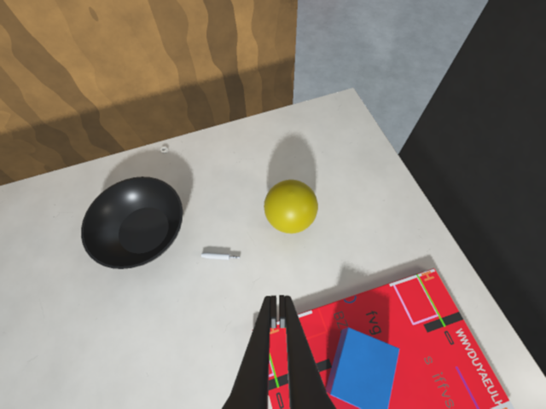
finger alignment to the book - 16.0cm right, 15.4cm down
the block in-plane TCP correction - 8.2cm right, 15.6cm down
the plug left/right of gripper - Left
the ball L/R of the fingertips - Right
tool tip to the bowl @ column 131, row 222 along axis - 27.6cm
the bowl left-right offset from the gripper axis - 19.8cm left
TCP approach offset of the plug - 24.0cm
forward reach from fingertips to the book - 17.0cm
